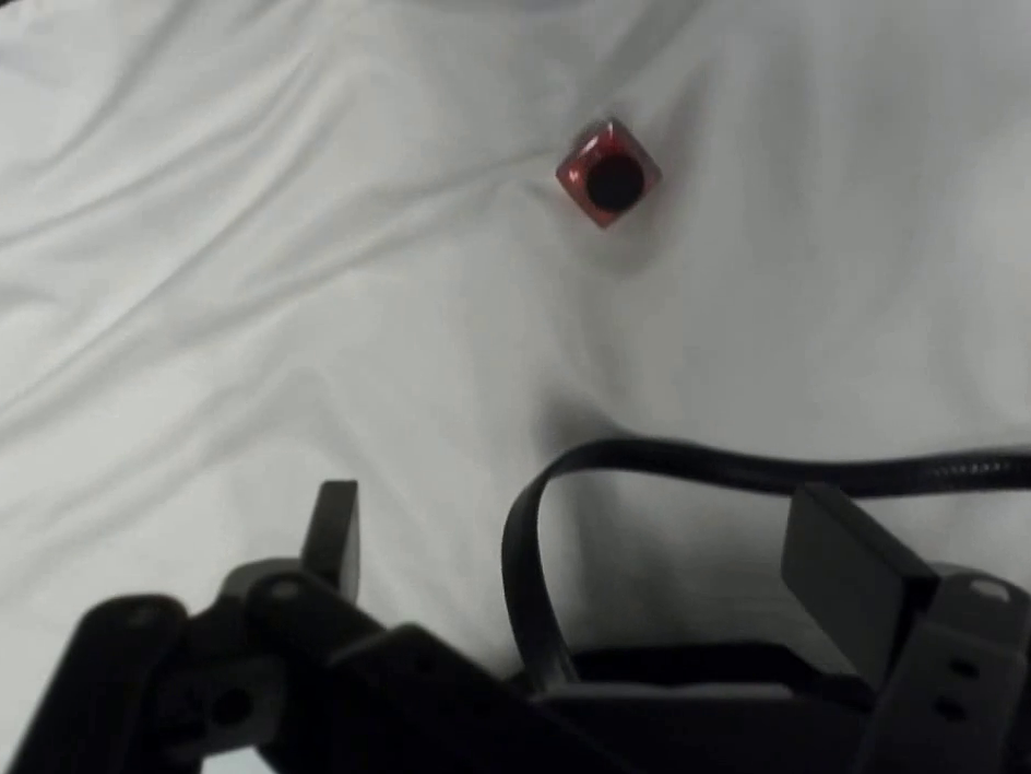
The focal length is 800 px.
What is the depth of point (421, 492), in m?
0.362
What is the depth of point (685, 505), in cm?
34.1
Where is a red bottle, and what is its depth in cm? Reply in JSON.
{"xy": [607, 173], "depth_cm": 26.3}
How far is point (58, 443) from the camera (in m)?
0.391
